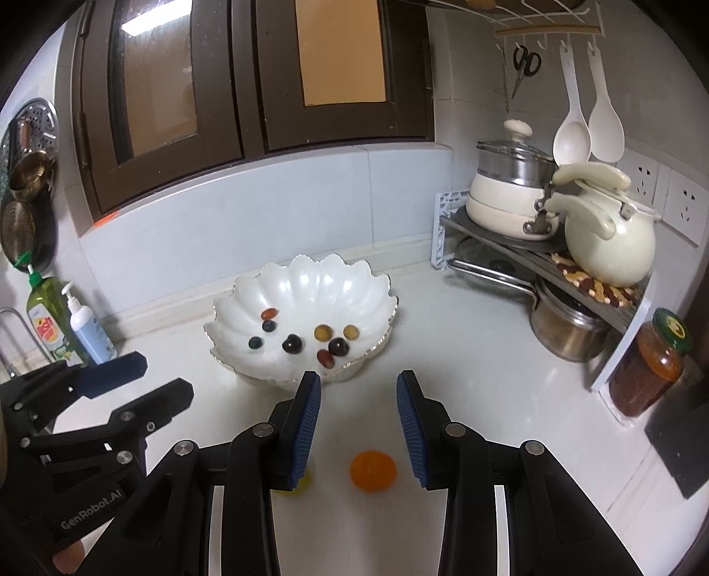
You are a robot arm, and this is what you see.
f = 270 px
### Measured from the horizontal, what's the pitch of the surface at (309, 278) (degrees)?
51

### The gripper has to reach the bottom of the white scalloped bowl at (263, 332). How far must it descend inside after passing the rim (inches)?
2

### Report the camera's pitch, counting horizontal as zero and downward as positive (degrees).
34

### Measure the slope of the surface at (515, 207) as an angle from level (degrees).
75

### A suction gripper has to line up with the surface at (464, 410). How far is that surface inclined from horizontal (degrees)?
0

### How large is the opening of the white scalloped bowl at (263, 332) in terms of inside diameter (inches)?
10

